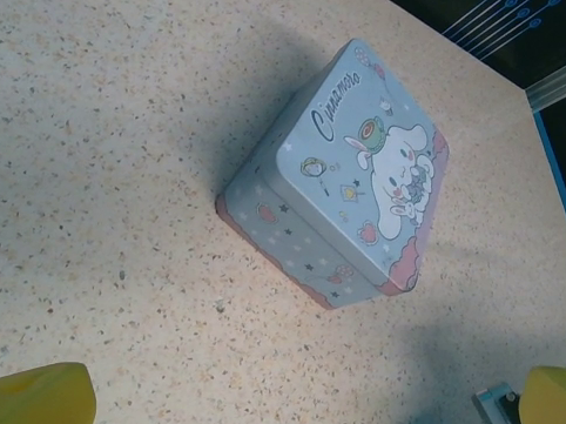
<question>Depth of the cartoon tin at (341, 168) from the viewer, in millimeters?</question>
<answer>295mm</answer>
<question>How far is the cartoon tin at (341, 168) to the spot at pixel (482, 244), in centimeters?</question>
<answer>30.9cm</answer>
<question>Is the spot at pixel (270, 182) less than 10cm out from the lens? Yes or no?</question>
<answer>no</answer>
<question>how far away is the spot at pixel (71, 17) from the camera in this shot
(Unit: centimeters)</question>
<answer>30.4cm</answer>
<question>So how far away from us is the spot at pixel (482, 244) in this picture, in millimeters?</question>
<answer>524mm</answer>
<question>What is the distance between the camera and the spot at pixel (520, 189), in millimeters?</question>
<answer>651mm</answer>
